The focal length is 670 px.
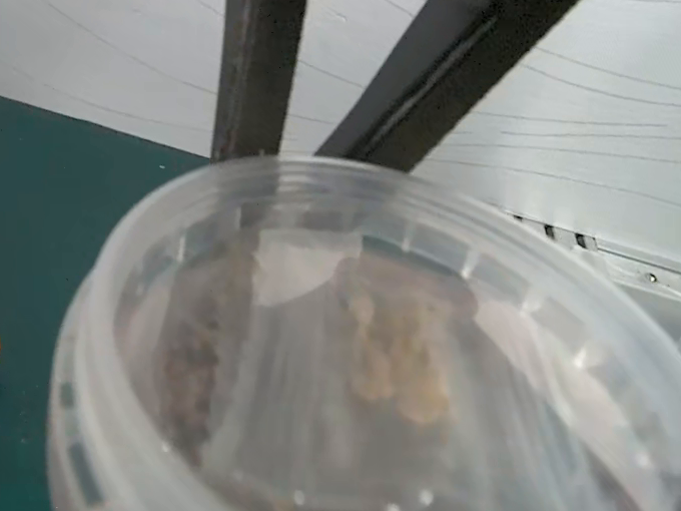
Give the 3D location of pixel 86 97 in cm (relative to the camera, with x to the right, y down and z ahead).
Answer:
(-26.7, -15.4, 66.2)

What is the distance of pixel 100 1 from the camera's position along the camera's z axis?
0.603m

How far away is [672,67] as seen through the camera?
607 mm

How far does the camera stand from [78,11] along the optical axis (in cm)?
60.9

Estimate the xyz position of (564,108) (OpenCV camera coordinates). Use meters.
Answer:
(0.197, -0.128, 0.635)

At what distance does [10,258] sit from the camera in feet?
1.592

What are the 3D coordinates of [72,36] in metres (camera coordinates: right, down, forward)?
(-0.271, -0.205, 0.624)

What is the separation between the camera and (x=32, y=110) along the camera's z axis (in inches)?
24.33

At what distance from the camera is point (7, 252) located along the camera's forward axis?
48.9 cm

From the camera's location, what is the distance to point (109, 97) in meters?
0.660

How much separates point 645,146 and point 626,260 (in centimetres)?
10.9

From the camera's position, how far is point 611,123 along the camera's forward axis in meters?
0.641

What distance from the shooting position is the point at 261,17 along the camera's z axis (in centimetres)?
9.3
